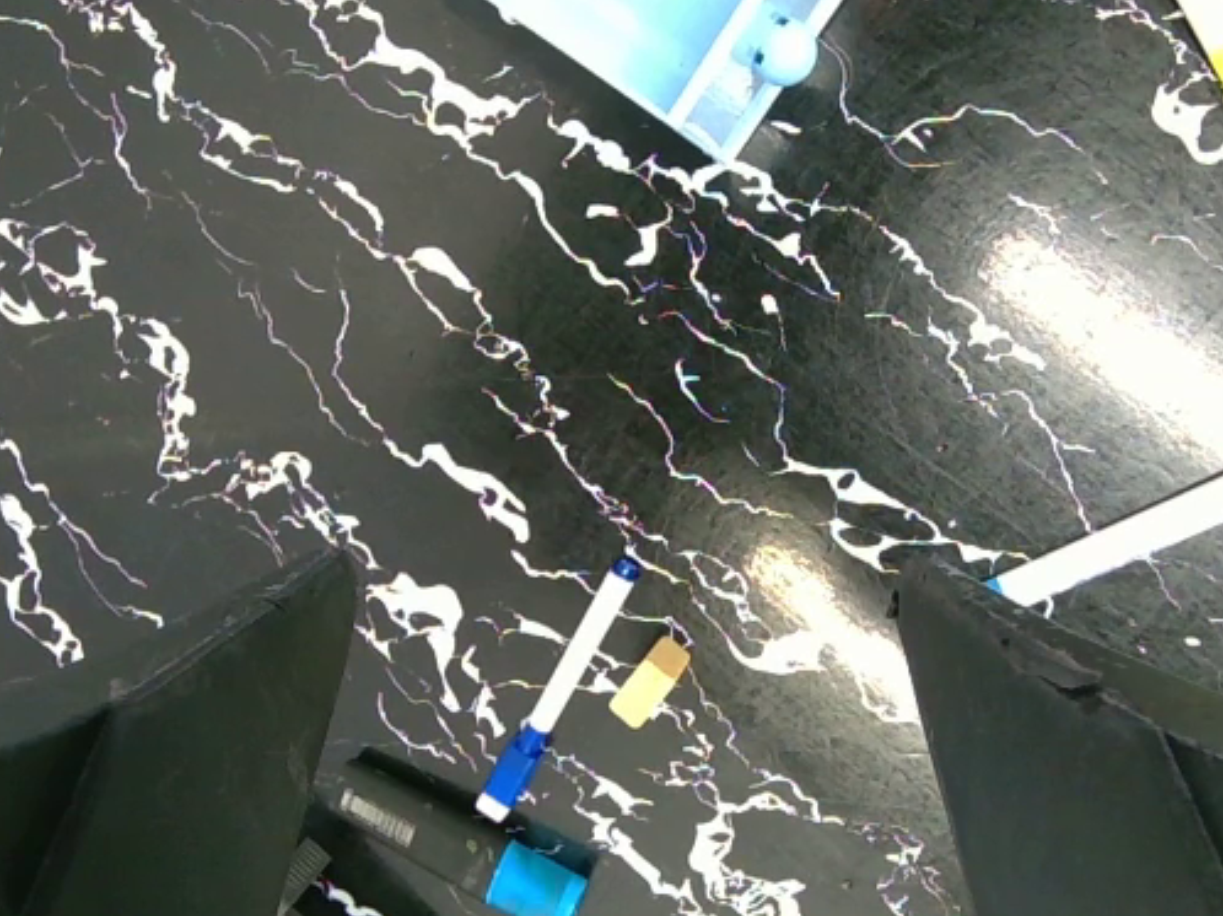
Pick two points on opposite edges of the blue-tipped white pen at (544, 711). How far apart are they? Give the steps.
True size ~ 11.2 cm
Endpoints: (489, 816), (627, 558)
Apparent size = sqrt((627 - 489)**2 + (816 - 558)**2) = 293 px
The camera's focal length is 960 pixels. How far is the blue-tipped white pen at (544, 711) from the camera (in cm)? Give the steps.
Distance from the camera = focal length * true size / apparent size = 960 * 11.2 / 293 = 36.7 cm
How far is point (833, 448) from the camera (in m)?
0.329
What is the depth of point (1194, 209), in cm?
29.6
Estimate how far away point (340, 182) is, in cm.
36.3
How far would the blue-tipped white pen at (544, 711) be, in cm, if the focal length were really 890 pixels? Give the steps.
Distance from the camera = focal length * true size / apparent size = 890 * 11.2 / 293 = 34.0 cm
